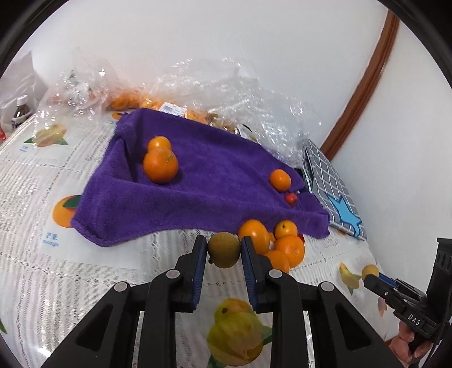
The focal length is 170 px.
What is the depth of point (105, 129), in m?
0.225
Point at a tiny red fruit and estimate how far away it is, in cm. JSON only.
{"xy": [291, 198], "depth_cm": 28.7}
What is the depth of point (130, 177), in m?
0.161
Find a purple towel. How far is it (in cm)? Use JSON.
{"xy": [220, 188], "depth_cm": 24.2}
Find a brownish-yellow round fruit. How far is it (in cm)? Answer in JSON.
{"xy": [223, 245], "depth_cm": 11.6}
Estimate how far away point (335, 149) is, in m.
0.647
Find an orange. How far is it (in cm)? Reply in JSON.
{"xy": [254, 229], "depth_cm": 17.6}
